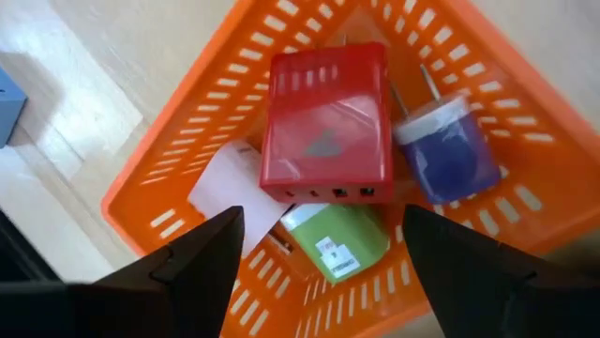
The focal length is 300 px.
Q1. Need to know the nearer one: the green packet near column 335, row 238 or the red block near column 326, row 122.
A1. the red block

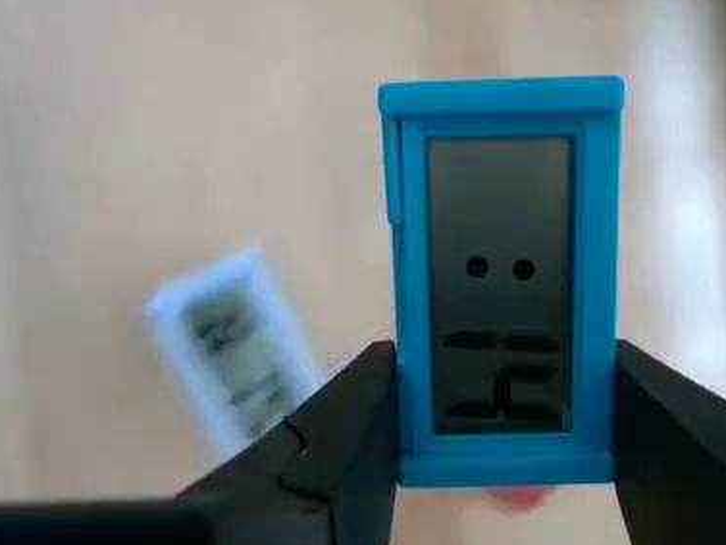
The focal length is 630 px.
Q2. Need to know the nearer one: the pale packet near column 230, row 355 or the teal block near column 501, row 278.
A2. the teal block

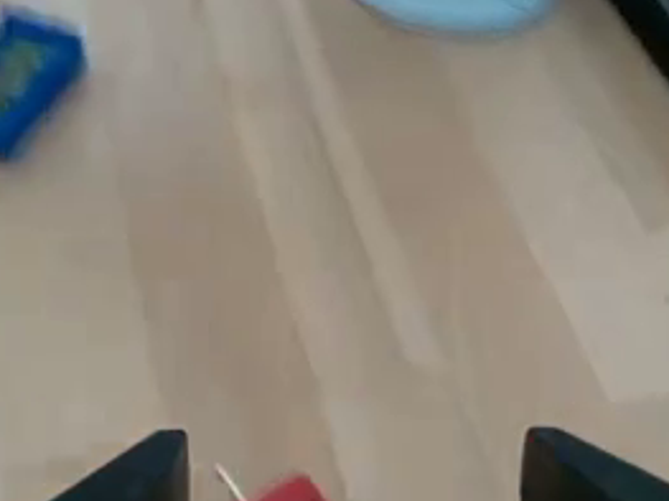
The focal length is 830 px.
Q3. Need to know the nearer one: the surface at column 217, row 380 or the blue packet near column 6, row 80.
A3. the surface at column 217, row 380

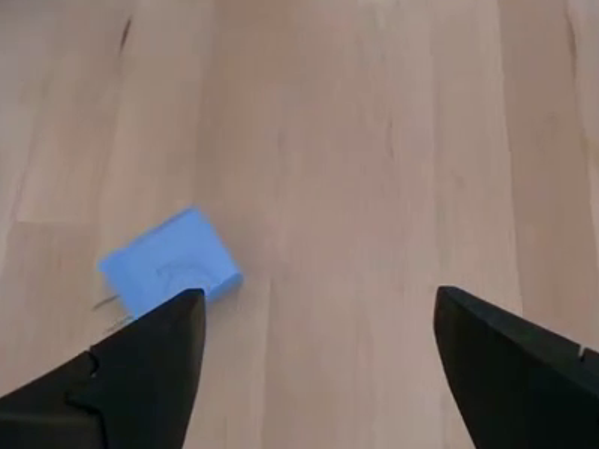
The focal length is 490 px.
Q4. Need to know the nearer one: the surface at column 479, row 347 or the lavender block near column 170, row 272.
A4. the surface at column 479, row 347

